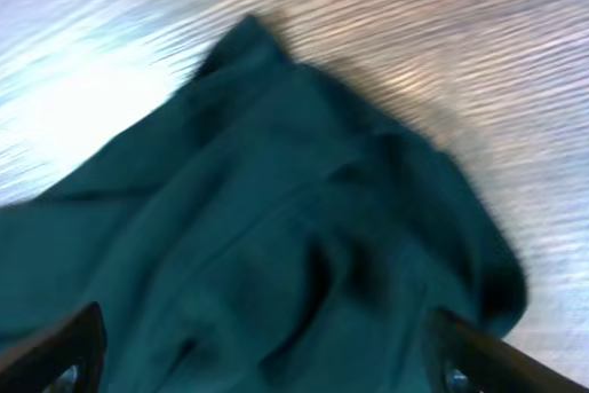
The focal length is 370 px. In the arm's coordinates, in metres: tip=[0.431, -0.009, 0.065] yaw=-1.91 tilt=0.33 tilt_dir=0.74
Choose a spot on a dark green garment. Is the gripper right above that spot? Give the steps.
Dark green garment: at (267, 228)
Where the gripper would land: (314, 231)
Gap right in the image ≈ -0.020 m
Gap up in the image ≈ -0.002 m
Image right, in the arm's axes = (cos(yaw), sin(yaw)) = (cos(-1.91), sin(-1.91)) = (-0.333, -0.943)
Image up, in the arm's axes = (-sin(yaw), cos(yaw)) = (0.943, -0.333)
Move = gap right · image right + gap up · image up = -0.020 · (-0.333, -0.943) + (-0.002) · (0.943, -0.333) = (0.005, 0.020) m
Goal = tip + move = (0.431, -0.009) + (0.005, 0.020) = (0.436, 0.011) m
Length of the move = √(0.005² + 0.020²) = 0.021 m
Lined up (within 0.02 m)? 0.021 ≥ 0.02, so no
